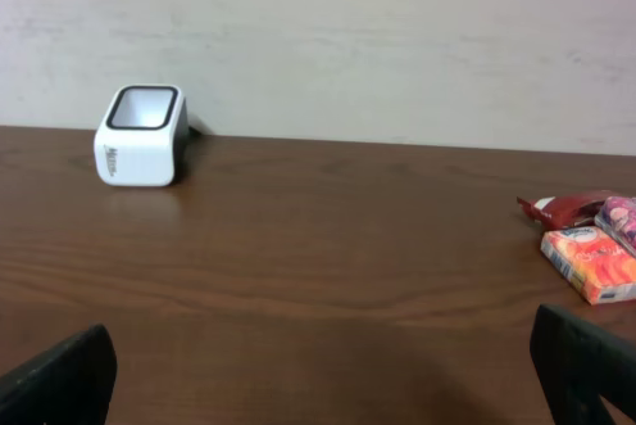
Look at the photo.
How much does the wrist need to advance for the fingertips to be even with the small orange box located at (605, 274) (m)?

0.214

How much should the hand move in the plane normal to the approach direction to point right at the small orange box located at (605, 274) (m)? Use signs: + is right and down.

[0.242, 0.126]

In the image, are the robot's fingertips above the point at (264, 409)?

yes

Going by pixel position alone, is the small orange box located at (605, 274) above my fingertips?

yes

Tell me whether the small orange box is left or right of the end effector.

right

